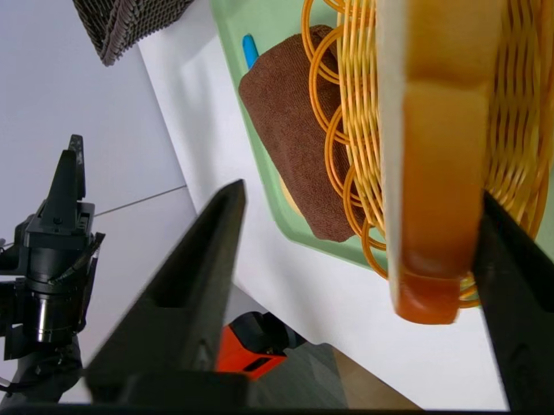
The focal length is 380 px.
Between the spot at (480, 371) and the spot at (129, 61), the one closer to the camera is the spot at (480, 371).
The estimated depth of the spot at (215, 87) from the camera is 46.5 cm.
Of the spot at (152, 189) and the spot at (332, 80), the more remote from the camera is the spot at (152, 189).
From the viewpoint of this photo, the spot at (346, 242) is 32.0 cm away.
